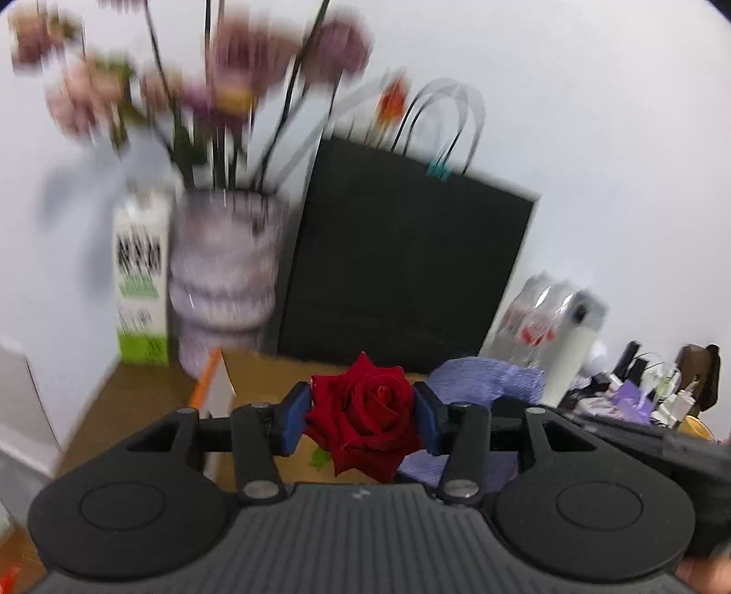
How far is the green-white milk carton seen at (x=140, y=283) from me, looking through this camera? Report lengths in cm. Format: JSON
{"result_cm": 34.9}
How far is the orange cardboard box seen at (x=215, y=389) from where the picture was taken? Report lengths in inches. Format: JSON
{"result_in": 13.2}
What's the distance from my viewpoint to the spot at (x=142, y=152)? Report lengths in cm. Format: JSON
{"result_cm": 37.2}
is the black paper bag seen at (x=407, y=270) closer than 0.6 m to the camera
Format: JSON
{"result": true}
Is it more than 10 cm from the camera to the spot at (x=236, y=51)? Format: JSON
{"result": true}
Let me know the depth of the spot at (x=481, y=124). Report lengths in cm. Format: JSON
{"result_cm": 42.3}
